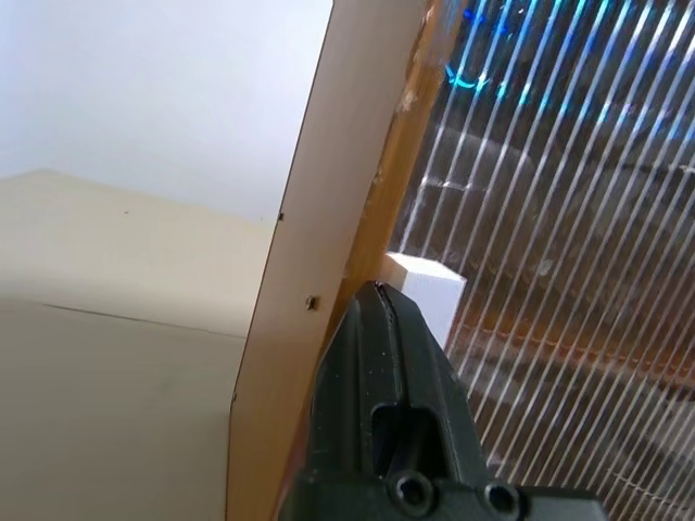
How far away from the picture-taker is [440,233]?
0.437 feet

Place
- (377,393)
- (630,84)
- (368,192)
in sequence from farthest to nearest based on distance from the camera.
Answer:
(630,84) → (368,192) → (377,393)

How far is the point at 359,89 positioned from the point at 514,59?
1.88 inches

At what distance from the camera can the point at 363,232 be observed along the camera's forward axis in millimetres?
98

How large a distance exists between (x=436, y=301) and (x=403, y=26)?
6.5 centimetres

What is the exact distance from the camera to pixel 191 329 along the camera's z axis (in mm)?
345

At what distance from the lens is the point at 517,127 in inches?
5.34

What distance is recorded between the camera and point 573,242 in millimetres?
153

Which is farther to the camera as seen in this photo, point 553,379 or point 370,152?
point 553,379

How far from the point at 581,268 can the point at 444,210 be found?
64 mm

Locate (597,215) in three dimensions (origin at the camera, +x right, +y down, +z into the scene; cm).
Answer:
(9.0, -1.7, 15.2)

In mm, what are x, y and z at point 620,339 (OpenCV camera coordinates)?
(113, 32, 175)

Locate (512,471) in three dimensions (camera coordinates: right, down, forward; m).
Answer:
(0.071, 0.090, 0.182)

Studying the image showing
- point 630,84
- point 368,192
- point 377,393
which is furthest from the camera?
point 630,84

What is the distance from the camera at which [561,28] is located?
128 mm

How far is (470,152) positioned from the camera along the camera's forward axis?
0.437 ft

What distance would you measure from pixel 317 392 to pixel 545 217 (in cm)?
11.1

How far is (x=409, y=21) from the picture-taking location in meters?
0.092

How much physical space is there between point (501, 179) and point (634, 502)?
19.2 cm

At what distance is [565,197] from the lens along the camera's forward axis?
0.146 m

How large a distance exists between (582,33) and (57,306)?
1.195 ft

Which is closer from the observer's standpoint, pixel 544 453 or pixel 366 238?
pixel 366 238

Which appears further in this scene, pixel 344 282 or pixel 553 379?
pixel 553 379
